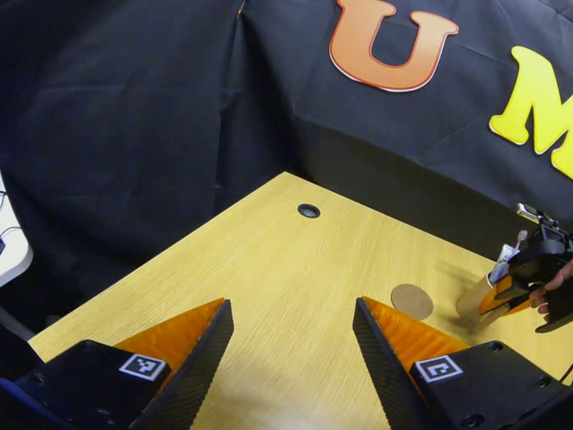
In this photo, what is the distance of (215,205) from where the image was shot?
758mm

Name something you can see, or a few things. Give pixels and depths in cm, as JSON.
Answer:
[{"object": "cup", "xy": [474, 299], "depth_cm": 34.4}]

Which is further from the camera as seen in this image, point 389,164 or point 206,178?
point 206,178

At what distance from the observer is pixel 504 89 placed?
34.6 centimetres

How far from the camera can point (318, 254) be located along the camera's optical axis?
17.30 inches

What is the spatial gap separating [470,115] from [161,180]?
767mm

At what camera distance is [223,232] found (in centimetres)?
42.3

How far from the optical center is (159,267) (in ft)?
1.075

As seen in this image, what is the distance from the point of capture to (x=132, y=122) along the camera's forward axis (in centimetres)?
48.2

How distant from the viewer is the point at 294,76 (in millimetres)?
536

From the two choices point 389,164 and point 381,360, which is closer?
point 381,360

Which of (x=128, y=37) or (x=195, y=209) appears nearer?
(x=128, y=37)

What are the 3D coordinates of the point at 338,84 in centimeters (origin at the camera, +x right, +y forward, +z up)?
(11.8, 51.9, 34.3)

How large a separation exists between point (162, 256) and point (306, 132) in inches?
17.93

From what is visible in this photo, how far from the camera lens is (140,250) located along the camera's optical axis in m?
0.666

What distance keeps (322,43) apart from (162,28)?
39.0 cm

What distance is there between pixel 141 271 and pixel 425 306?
45.7cm

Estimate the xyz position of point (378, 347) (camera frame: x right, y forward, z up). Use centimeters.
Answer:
(4.1, 9.9, -7.1)
